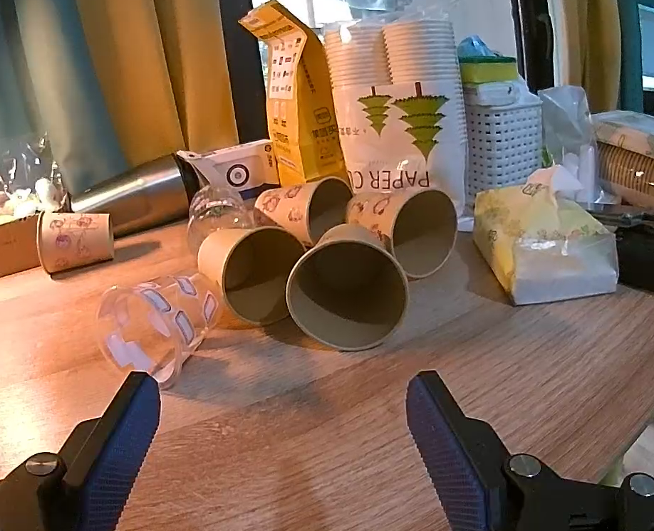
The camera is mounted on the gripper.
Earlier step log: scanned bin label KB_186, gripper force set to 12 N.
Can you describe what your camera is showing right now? Several paper and clear plastic cups lie on their sides on a wooden table, with packaged cups, a yellow bag and other items behind them and my two gripper fingers in the foreground.
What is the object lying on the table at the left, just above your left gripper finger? It is a clear plastic cup lying on its side.
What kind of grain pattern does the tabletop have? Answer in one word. Wood
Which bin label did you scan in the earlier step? The bin label I scanned was KB_186.
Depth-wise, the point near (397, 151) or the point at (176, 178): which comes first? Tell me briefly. The point near (397, 151), I think.
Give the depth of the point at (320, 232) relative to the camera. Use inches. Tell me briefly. Roughly 16.0 inches.
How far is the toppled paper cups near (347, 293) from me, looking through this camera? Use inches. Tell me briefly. Estimated at 13.0 inches.
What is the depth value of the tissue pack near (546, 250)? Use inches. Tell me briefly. Looks like 11.3 inches.
